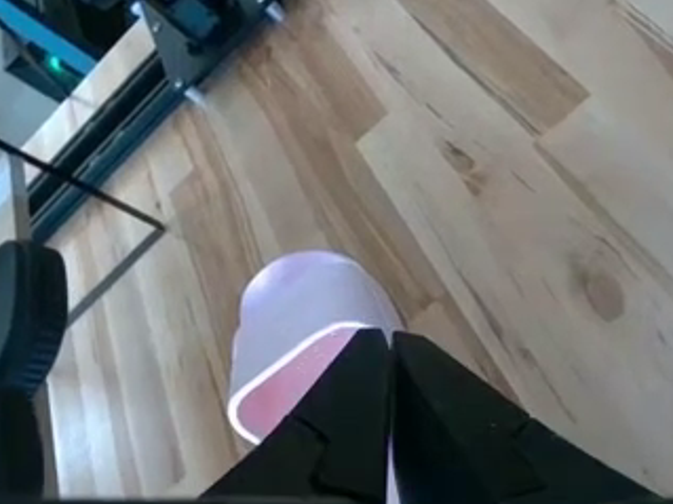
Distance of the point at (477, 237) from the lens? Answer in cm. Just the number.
39.6
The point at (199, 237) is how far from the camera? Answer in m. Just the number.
0.549
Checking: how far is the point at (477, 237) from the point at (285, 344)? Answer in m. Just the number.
0.127
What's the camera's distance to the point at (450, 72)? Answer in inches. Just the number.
17.9
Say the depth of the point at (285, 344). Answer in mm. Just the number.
362
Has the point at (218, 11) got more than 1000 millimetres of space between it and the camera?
No.
